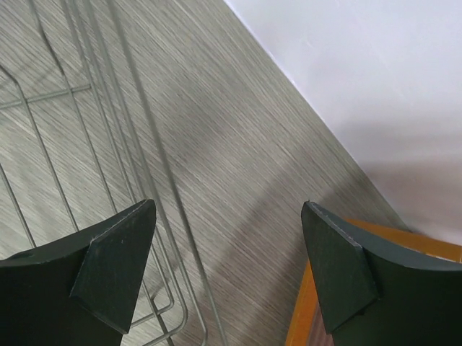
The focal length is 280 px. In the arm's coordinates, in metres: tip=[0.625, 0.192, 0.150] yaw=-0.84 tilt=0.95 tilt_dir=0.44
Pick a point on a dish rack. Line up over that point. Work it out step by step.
Dish rack: at (24, 112)
Going straight down, the gripper lands at: (178, 194)
Offset right in the picture ≈ -0.122 m
Offset up in the picture ≈ 0.065 m
Picture right, in the arm's axes = (cos(yaw), sin(yaw)) = (cos(-0.84), sin(-0.84)) = (0.667, -0.745)
Picture up, in the arm's axes = (-sin(yaw), cos(yaw)) = (0.745, 0.667)
Move = offset right × picture right + offset up × picture up = -0.122 × (0.667, -0.745) + 0.065 × (0.745, 0.667) = (-0.033, 0.134) m
Target = tip + move = (0.625, 0.192) + (-0.033, 0.134) = (0.592, 0.326) m
Distance to move = √((-0.033)² + 0.134²) = 0.138 m
Already lined up (within 0.02 m)? 0.138 ≥ 0.02, so no
